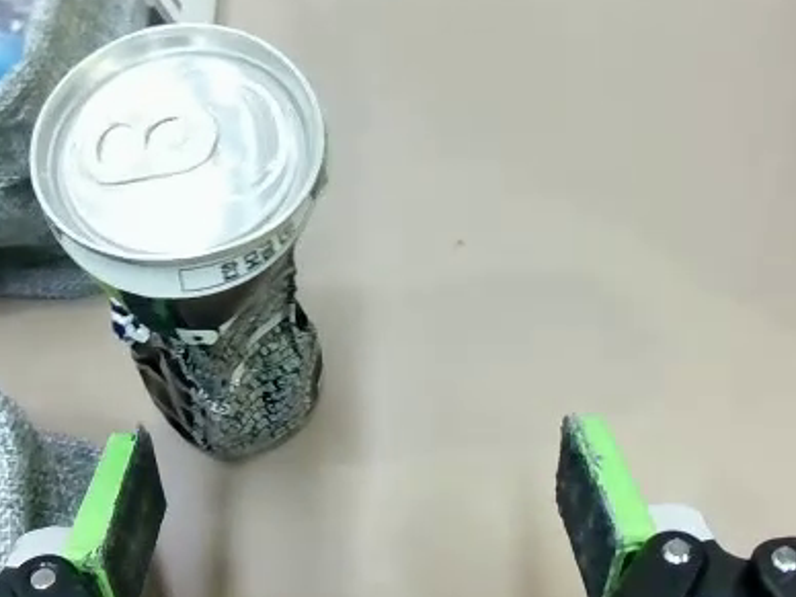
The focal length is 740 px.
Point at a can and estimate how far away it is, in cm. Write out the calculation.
Location: (179, 148)
Opposite edges: (105, 287), (325, 177)
Apparent span = √((325 − 105)² + (287 − 177)²) = 246 px
Physical span ≈ 4.3 cm
Depth = focal length × physical span / apparent span = 740 × 4.3 / 246 = 12.9 cm
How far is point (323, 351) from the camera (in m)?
0.246
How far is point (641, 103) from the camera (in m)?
0.294
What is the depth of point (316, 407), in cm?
23.8
